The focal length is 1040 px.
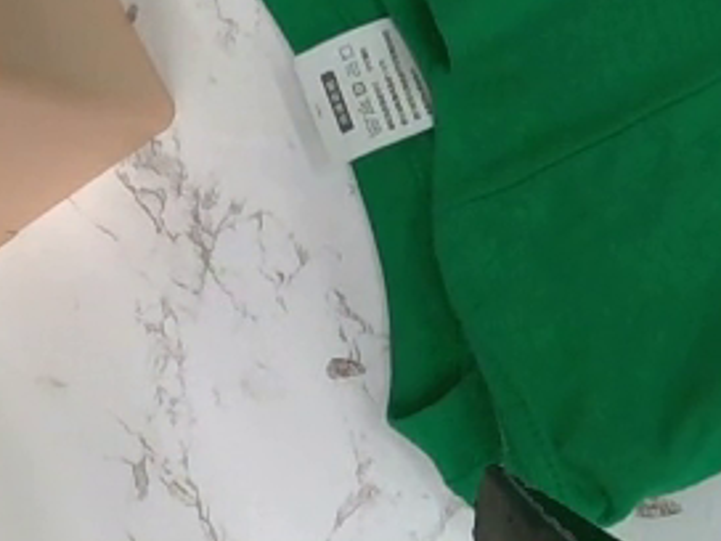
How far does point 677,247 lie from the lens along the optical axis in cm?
24.9

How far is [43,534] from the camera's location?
0.312 meters

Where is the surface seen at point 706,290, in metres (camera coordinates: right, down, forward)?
(0.077, 0.005, 0.247)

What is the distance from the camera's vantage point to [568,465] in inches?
9.76

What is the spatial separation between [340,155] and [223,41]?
0.047 m

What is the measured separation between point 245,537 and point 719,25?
177 mm

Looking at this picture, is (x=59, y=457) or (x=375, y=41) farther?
(x=59, y=457)

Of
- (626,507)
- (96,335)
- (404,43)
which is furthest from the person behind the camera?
(96,335)

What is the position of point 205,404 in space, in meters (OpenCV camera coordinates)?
(-0.045, 0.039, 0.295)

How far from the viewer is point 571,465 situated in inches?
9.76

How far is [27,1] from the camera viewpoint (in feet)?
0.793

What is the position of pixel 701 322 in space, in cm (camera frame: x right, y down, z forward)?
(7.6, 1.2, 24.6)

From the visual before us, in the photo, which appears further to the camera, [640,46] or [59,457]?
[59,457]

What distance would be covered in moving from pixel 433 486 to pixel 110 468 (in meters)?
0.098

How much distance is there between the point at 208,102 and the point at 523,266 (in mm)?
99

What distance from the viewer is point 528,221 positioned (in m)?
0.258

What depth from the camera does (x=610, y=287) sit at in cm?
25.2

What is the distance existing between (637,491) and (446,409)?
0.049 meters

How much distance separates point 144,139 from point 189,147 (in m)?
0.013

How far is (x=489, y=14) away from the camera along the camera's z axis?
247mm

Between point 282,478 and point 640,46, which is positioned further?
point 282,478

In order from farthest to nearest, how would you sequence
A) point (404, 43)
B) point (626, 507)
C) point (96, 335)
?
point (96, 335) > point (404, 43) > point (626, 507)

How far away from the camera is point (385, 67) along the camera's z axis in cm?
27.2
